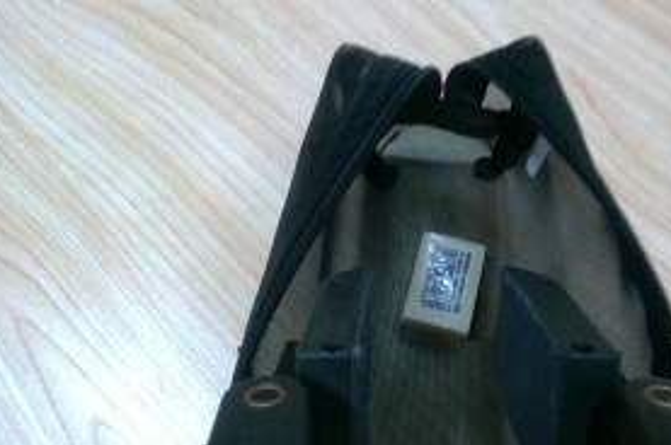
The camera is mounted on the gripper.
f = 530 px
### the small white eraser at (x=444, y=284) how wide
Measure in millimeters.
22 millimeters

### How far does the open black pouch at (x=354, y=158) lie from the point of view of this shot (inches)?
4.9 inches

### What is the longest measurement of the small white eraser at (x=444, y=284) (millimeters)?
32 millimeters

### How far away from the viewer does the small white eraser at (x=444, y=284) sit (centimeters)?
17.9 centimeters

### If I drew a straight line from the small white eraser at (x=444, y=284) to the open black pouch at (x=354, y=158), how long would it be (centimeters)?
6.8 centimeters

